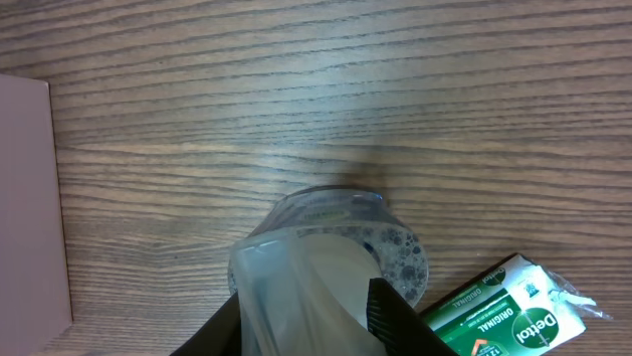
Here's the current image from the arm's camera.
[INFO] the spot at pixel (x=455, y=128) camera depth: 8.5 inches
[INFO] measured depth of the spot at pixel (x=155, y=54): 8.6 inches
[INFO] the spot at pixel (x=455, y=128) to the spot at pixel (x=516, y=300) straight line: 4.5 inches
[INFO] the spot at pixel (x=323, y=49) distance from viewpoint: 8.3 inches
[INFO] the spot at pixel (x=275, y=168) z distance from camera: 8.9 inches
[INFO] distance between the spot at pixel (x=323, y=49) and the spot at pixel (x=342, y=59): 0.6 inches
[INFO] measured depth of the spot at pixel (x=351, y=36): 8.3 inches
